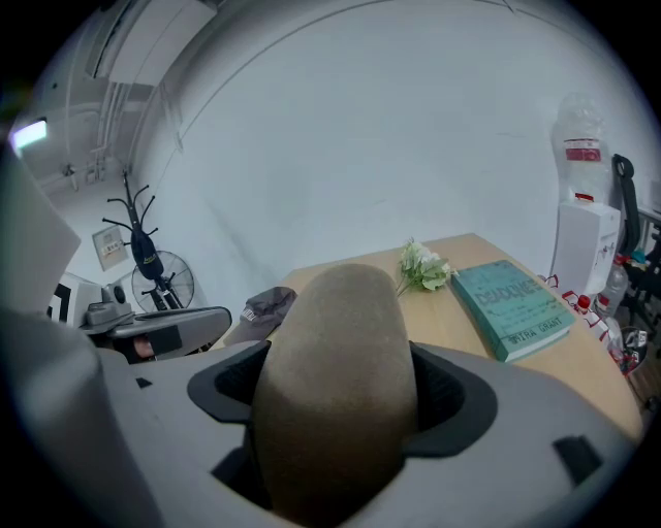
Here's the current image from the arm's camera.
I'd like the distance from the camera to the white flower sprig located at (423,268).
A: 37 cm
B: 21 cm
A
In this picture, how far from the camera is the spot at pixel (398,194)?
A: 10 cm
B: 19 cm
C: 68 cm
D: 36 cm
C
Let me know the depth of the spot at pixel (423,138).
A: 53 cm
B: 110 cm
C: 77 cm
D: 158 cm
A
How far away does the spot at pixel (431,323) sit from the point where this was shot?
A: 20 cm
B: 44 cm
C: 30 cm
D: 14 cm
C
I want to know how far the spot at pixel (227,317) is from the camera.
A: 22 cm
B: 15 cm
B
